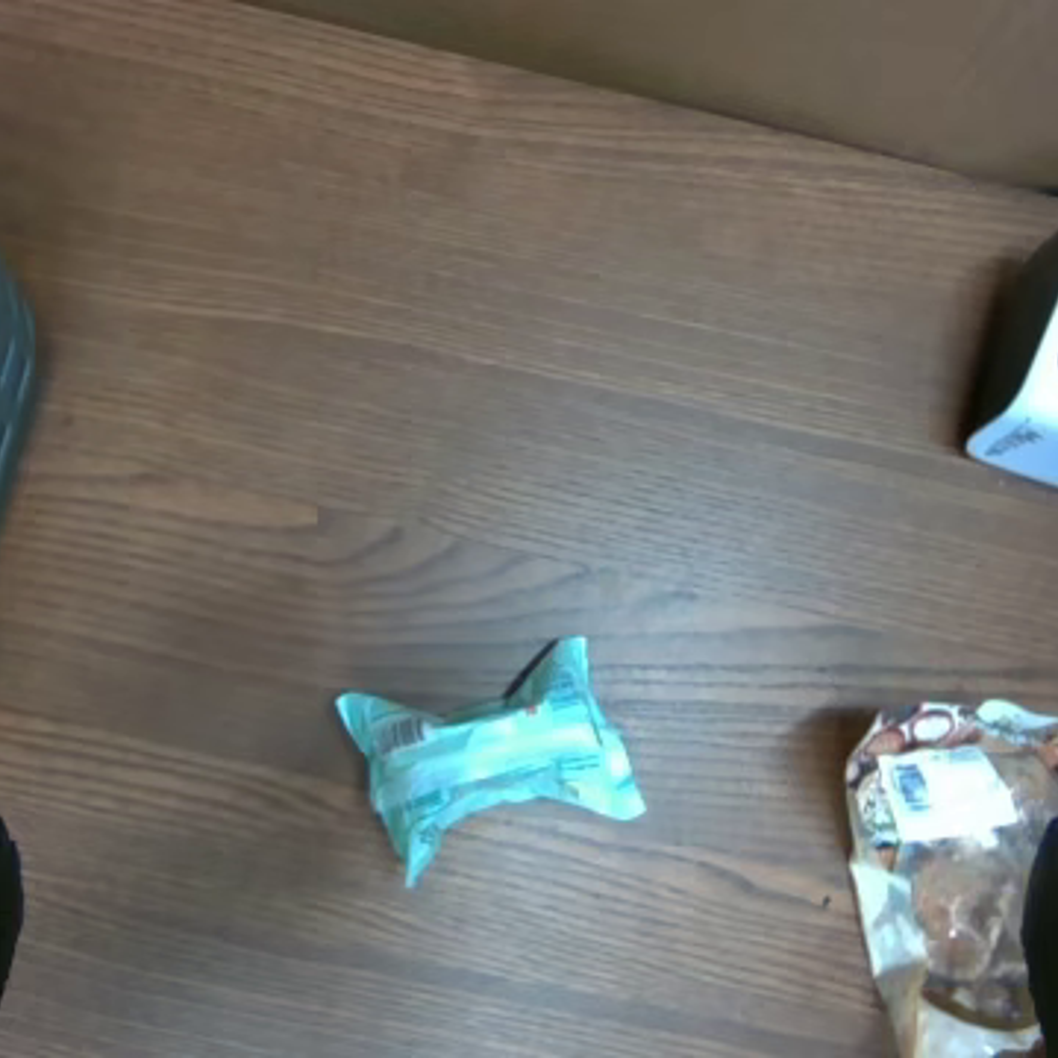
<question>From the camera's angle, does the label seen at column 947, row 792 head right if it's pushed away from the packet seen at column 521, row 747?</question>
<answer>yes</answer>
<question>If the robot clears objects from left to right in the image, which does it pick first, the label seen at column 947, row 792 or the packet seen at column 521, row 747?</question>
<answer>the packet</answer>
